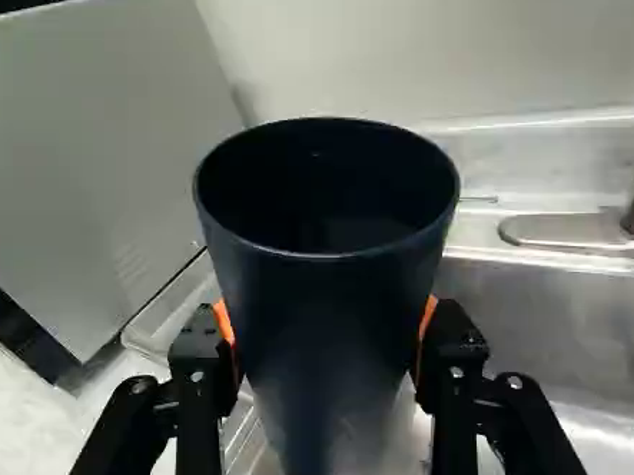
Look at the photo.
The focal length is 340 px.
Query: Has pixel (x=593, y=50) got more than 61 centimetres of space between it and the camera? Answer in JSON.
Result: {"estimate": false}
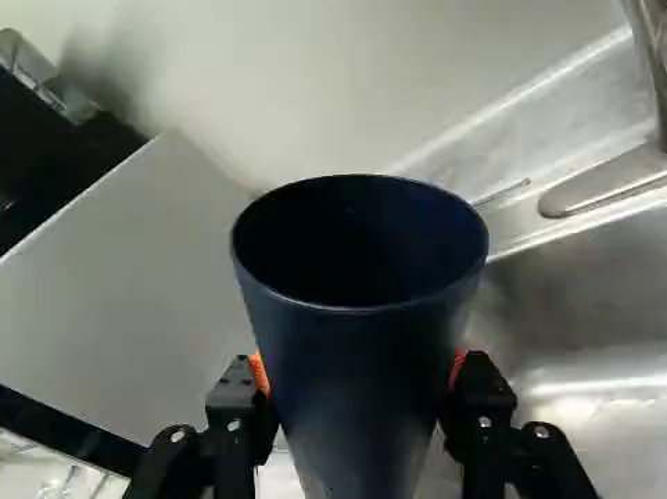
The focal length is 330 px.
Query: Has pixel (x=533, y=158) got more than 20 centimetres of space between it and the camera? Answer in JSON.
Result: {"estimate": true}
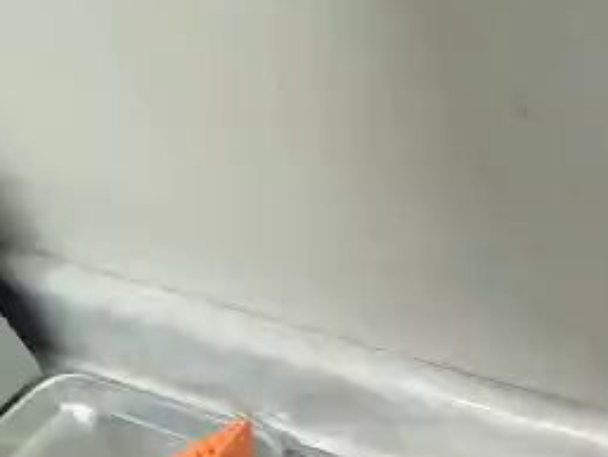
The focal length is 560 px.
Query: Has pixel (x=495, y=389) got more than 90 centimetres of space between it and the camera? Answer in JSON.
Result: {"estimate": false}
